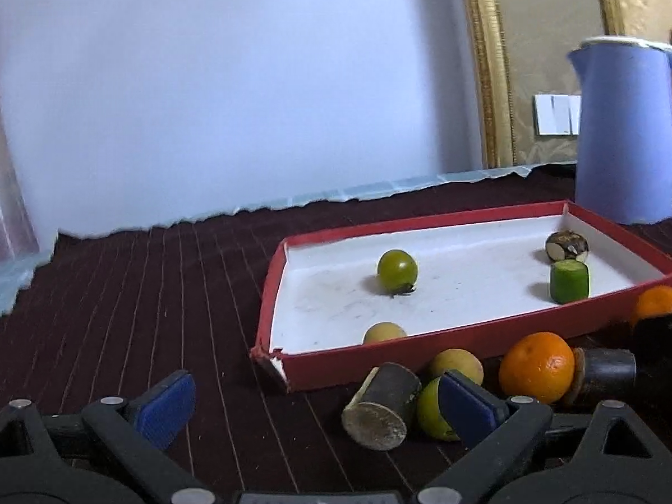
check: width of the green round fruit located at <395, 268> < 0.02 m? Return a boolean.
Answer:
false
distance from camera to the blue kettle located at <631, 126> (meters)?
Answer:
0.367 m
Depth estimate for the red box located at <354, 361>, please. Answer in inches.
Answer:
9.2 in
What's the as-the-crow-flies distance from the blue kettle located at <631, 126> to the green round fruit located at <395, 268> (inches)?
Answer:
13.8 in
